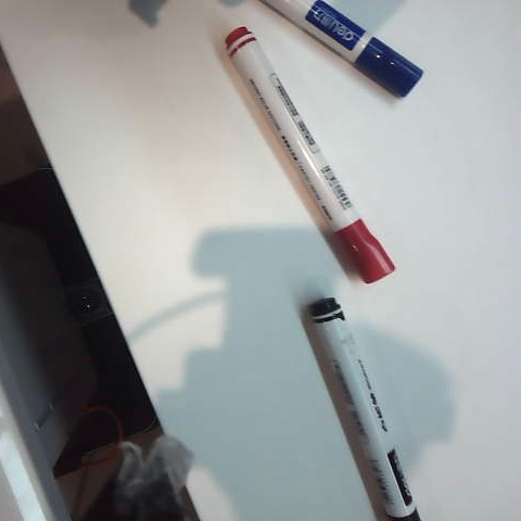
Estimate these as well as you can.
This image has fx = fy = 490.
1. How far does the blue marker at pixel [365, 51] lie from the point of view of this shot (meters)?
0.244
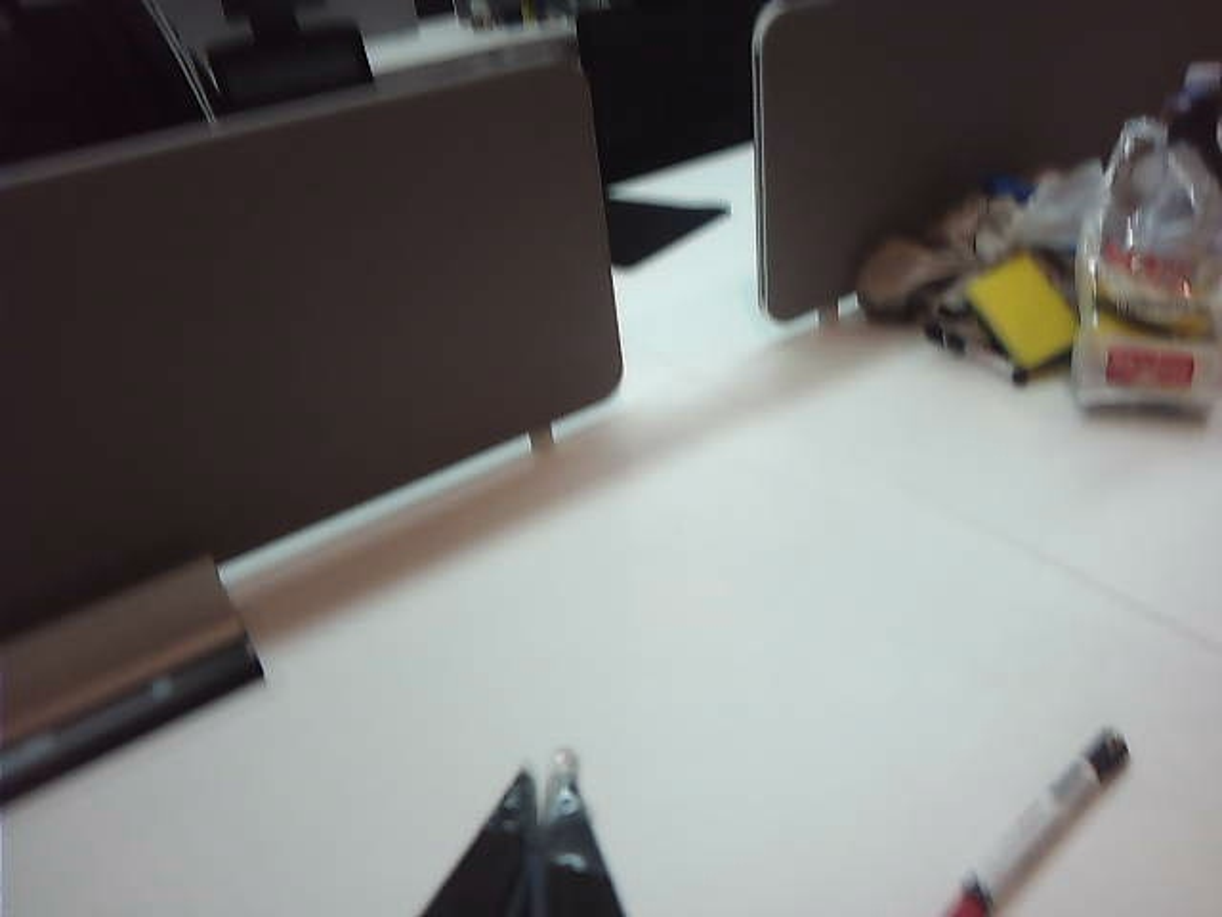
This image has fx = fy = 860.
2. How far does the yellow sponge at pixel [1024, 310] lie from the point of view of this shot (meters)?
0.887
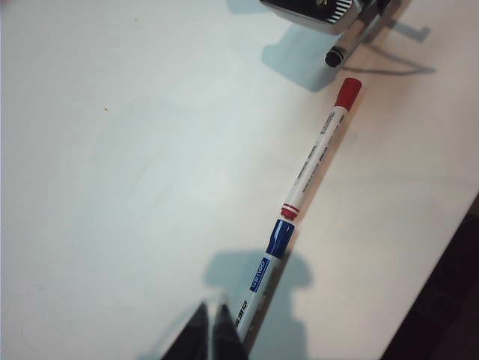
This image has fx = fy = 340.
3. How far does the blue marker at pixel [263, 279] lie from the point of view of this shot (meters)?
0.277
